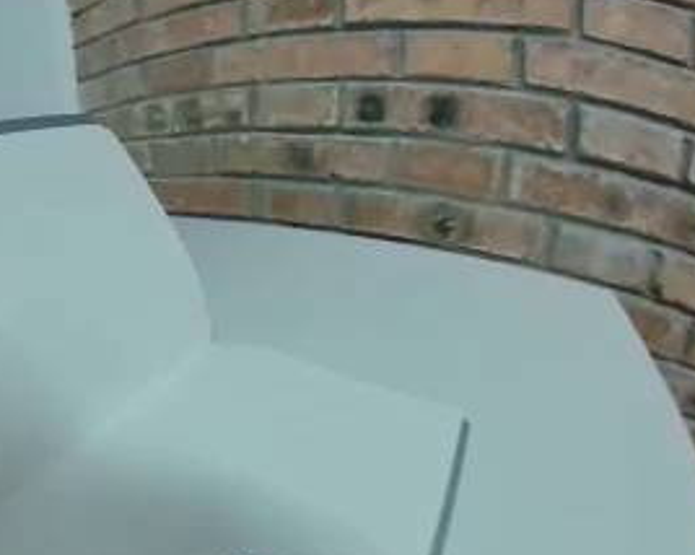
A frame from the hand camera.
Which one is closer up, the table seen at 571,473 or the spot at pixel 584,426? The table seen at 571,473 is the nearer one.
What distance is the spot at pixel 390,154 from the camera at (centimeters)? The depth is 47.0 centimeters.
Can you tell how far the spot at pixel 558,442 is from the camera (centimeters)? 18.2 centimeters, roughly.
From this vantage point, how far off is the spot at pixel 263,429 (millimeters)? Its depth is about 163 millimeters.
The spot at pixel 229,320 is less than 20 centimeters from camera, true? No
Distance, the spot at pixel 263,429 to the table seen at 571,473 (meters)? Roughly 0.143 meters.
